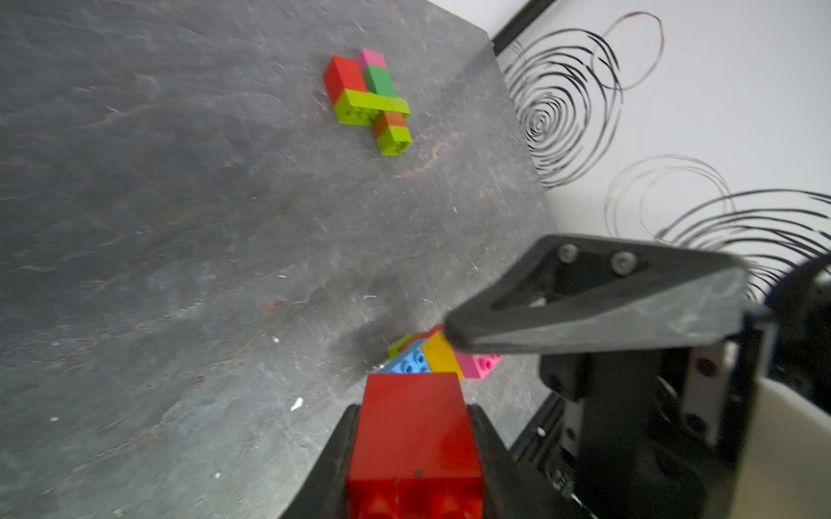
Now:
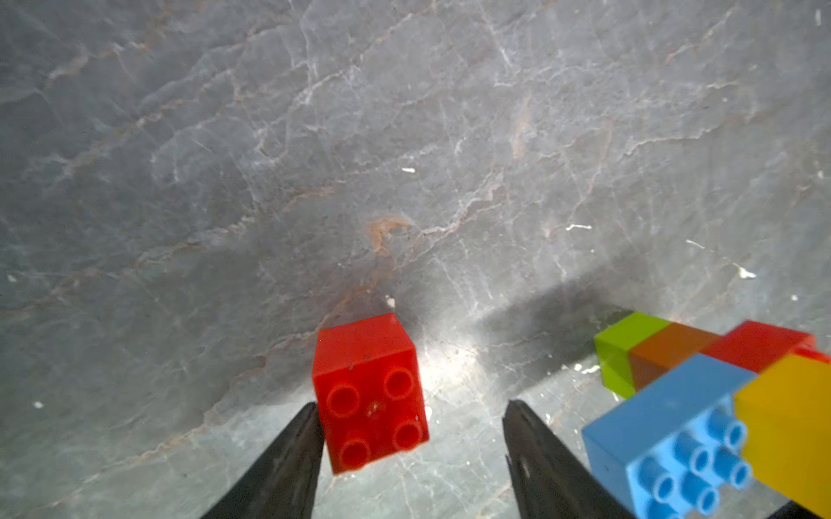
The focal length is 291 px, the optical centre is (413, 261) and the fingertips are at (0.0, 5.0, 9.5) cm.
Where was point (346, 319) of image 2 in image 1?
[251, 351]
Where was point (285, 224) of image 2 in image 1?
[218, 305]
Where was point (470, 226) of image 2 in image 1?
[315, 299]
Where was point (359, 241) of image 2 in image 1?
[258, 310]
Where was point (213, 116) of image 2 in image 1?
[183, 258]
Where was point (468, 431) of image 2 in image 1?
[325, 410]
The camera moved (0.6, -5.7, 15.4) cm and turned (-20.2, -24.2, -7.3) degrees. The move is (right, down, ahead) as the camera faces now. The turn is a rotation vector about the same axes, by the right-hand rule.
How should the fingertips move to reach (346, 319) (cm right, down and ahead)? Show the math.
Match in image 1: (251, 351)
Lens distortion: small
Without the rotation = (251, 351) rotated by (20.2, 24.2, 7.3) degrees = (389, 229)
Shift in y = 229 - 319 = -90 px
Pixels from centre = 229 - 261 = -32 px
Depth = (focal length × move down - pixels from centre × move ahead) / shift = (291 × (-5.7) - (-32) × 15.4) / (-90) = (-1658.7 - (-492.8)) / (-90) = -1165.9 / (-90) = 13.0 cm
Right of the camera ≈ -3.0 cm
Down from the camera ≈ 2.4 cm
Offset = (right, down, depth) - fingertips = (-3.0, 2.4, 13.0) - (0.0, 5.0, 9.5) = (-3.0, -2.6, 3.5) cm
Between the fingers? no
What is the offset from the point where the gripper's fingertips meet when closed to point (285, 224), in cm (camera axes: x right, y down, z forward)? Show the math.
Match in image 1: (218, 305)
Lens distortion: small
Without the rotation = (218, 305) rotated by (20.2, 24.2, 7.3) degrees = (365, 187)
Shift in x = 365 - 285 = 80 px
Pixels from centre = 365 - 413 = -48 px
Depth = (focal length × move right - pixels from centre × move ahead) / shift = (291 × 0.6 - (-48) × 15.4) / 80 = (174.6 - (-739.2)) / 80 = 913.8 / 80 = 11.4 cm
Right of the camera = (x - centre x) × depth / focal length = (285 - 413) × 11.4 / 291 = -5.0 cm
Down from the camera = (y - centre y) × depth / focal length = (224 - 261) × 11.4 / 291 = -1.4 cm
Offset = (right, down, depth) - fingertips = (-5.0, -1.4, 11.4) - (0.0, 5.0, 9.5) = (-5.0, -6.4, 1.9) cm
Between the fingers? no
